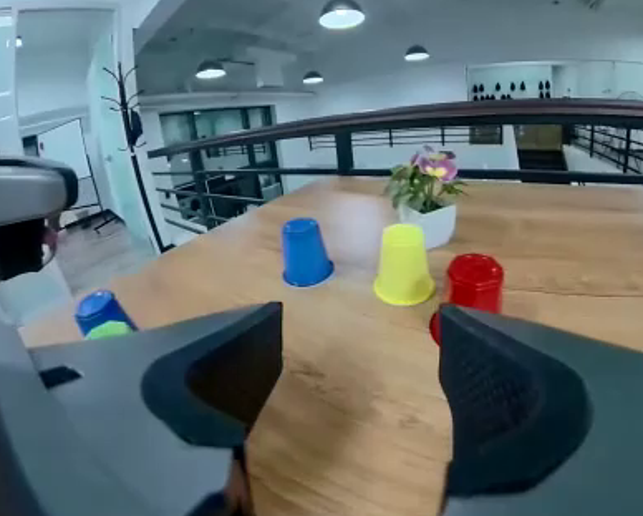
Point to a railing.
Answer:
(574, 126)

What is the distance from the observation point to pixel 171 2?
3.749 feet

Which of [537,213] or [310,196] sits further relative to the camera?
[310,196]

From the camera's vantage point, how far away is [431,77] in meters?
4.178

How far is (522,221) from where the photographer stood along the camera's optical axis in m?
0.371

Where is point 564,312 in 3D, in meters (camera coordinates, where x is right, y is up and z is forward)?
(0.256, -0.078, 0.207)

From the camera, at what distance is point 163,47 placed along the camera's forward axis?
329.9 centimetres

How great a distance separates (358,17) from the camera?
182.9cm

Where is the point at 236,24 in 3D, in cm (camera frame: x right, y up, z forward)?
(-179.8, 416.3, 331.0)

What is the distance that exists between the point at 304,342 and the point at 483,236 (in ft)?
1.046

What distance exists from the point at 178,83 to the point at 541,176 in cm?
579.6

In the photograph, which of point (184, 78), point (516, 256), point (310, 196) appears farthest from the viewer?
point (184, 78)

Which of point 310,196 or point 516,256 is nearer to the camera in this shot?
point 516,256

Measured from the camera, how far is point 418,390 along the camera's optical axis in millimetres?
198

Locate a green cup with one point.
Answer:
(113, 331)

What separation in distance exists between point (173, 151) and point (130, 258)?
4.187ft

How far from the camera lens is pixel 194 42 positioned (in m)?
3.504

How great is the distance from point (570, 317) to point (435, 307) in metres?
0.153

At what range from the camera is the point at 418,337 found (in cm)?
24.4
